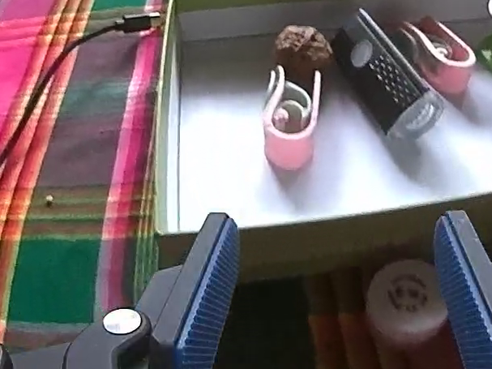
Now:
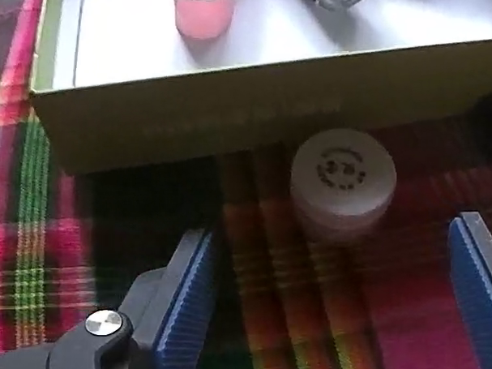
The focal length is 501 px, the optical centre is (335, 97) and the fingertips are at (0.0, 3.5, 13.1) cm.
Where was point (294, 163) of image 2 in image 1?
[369, 288]
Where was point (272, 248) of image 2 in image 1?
[348, 352]
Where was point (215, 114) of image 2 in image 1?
[304, 246]
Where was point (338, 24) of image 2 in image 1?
[406, 154]
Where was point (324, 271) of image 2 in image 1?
out of view
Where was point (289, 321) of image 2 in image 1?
out of view
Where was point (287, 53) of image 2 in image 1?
[362, 183]
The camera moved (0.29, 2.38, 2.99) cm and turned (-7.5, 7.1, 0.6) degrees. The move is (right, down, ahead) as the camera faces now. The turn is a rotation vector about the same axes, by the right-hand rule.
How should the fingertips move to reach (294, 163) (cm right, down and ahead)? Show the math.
In image 1: (369, 288)
Lens distortion: too large to triangulate
Depth: about 12.6 cm
Right of the camera = (x - centre x) * depth / focal length = (294 - 335) * 12.6 / 501 = -1.0 cm
Down from the camera = (y - centre y) * depth / focal length = (163 - 97) * 12.6 / 501 = 1.7 cm
From the fingertips = (right, down, depth) - fingertips = (-1.0, 1.7, 12.6) - (0.0, 3.5, 13.1) = (-1.0, -1.8, -0.5) cm
Would the fingertips close on that exact spot? no
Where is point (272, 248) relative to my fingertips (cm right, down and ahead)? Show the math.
In image 1: (348, 352)
Lens distortion: too large to triangulate
Depth: about 12.9 cm
Right of the camera = (x - centre x) * depth / focal length = (272 - 335) * 12.9 / 501 = -1.6 cm
Down from the camera = (y - centre y) * depth / focal length = (248 - 97) * 12.9 / 501 = 3.9 cm
From the fingertips = (right, down, depth) - fingertips = (-1.6, 3.9, 12.9) - (0.0, 3.5, 13.1) = (-1.6, 0.4, -0.2) cm
Would the fingertips close on that exact spot? yes
